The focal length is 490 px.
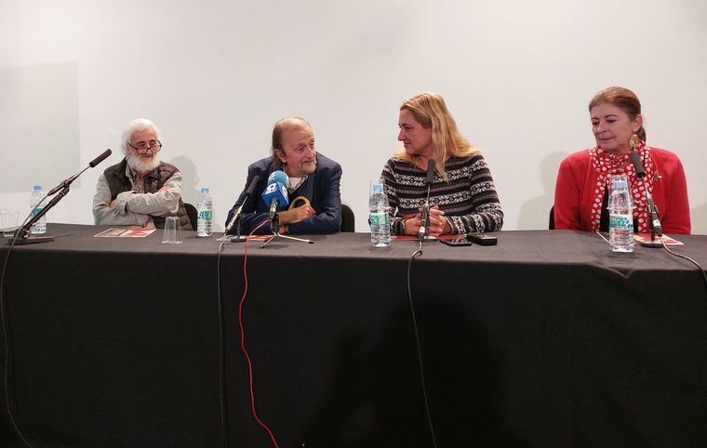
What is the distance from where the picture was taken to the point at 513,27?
9.27 feet

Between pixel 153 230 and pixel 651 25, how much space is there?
279cm

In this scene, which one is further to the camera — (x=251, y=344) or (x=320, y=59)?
(x=320, y=59)

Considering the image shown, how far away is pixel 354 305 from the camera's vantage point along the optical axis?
1.34 m

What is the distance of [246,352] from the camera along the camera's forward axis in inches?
56.4

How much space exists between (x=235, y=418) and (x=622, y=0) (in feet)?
9.37

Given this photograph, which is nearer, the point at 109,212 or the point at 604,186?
the point at 604,186

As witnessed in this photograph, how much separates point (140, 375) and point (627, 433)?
137 cm

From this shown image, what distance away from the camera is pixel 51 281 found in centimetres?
159

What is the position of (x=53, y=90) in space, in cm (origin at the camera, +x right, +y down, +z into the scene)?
(-231, -103, 373)

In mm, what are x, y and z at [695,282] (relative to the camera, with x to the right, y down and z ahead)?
(780, 133, 1107)

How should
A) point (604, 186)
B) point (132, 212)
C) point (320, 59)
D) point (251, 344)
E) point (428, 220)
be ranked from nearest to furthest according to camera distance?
point (251, 344)
point (428, 220)
point (604, 186)
point (132, 212)
point (320, 59)

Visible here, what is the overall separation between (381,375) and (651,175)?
1.48 meters

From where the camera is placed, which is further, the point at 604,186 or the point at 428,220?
the point at 604,186

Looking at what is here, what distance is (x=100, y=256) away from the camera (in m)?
1.55

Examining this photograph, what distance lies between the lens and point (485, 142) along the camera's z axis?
295 cm

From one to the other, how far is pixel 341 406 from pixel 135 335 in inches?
27.2

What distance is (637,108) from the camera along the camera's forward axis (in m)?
2.07

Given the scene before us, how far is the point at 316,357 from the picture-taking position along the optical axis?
1.38 m

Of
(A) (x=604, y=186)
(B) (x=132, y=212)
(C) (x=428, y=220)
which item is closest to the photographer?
(C) (x=428, y=220)

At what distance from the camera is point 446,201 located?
6.98ft

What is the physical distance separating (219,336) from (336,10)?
93.8 inches

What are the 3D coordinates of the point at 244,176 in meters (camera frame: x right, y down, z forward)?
(-0.76, -0.33, 3.38)
